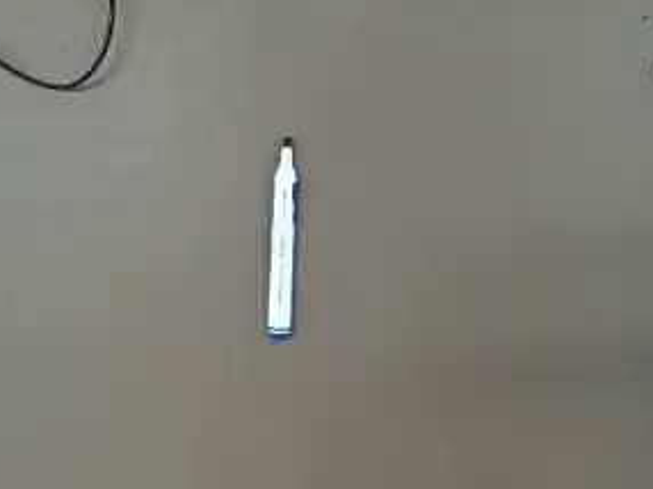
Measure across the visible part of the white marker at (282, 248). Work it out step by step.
Physical size ≈ 13.3 cm
Edges: (279, 337), (287, 140)
Apparent size = √((287 - 279)² + (337 - 140)²) = 197 px
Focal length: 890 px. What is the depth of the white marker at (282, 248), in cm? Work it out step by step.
Depth = focal length · physical size / apparent size = 890 · 13.3 / 197 = 60.1 cm
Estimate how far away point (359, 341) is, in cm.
61.6
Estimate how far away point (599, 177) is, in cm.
59.7
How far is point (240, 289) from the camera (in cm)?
61.5
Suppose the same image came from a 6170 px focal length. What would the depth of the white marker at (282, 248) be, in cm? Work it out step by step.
Depth = focal length · physical size / apparent size = 6170 · 13.3 / 197 = 416.6 cm
